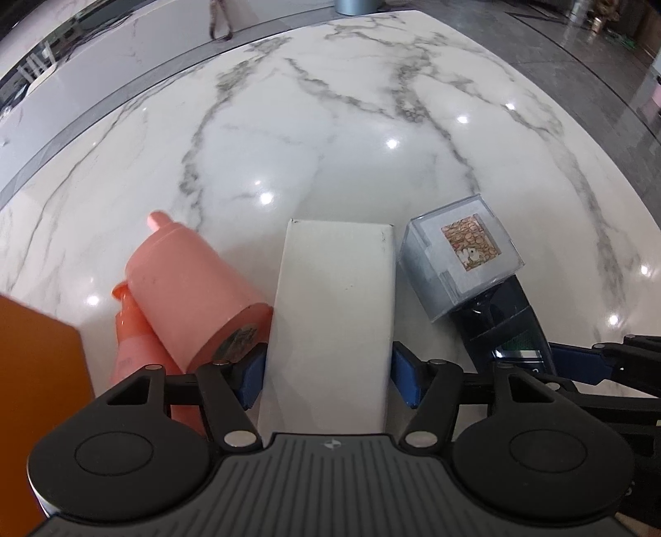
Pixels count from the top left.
Between the point at (166, 76) and the point at (549, 486), the one lying at greater depth is the point at (166, 76).
The point at (312, 101) lies at roughly 241 millimetres from the camera.
The point at (312, 115) sits 234 millimetres from the camera.
The point at (261, 174) has a depth from the camera of 211 millimetres.
The Euclidean distance from the point at (312, 101) to the point at (312, 115) measures 20 millimetres.
Looking through the camera, the point at (364, 212) is about 195 millimetres away.
Looking through the camera, the point at (264, 282) is about 181 millimetres away.
The vector from the point at (261, 174) to the point at (364, 212) has a length of 81 millimetres.
